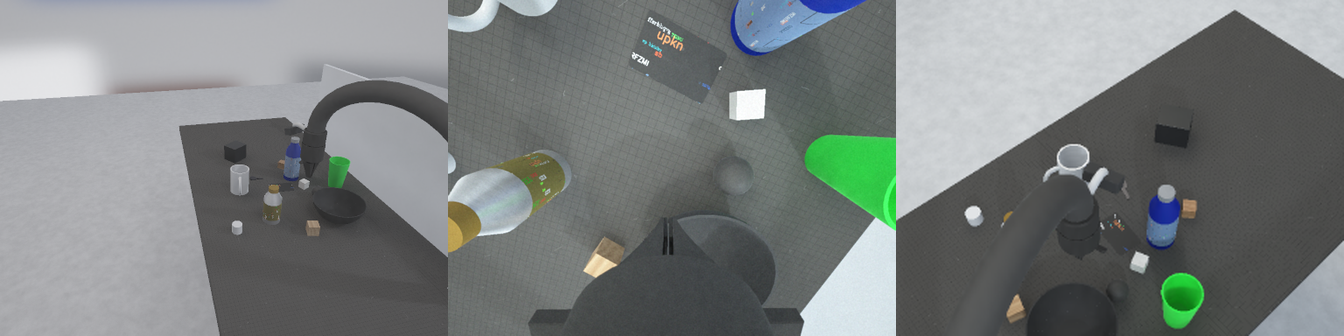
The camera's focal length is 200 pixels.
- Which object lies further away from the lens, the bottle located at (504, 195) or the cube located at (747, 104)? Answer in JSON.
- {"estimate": "cube"}
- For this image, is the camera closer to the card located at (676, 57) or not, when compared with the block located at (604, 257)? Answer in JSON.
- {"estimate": true}
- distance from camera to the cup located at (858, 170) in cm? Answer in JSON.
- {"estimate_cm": 16.0}
